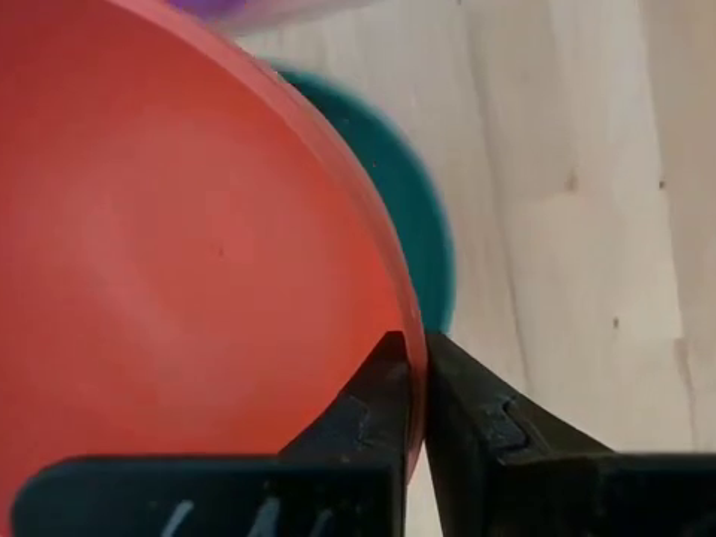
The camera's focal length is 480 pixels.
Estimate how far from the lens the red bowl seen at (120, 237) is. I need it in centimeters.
About 14.1 centimeters.
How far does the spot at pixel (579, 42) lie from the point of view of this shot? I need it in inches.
Roughly 10.6 inches from the viewpoint.
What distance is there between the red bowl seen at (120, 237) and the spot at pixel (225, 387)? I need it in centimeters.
It comes to 5.3 centimeters.
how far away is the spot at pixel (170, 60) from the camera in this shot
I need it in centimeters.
About 11.0 centimeters from the camera.
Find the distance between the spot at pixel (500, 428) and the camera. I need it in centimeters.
Close to 6.3 centimeters.
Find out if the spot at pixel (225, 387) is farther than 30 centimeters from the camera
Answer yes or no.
no
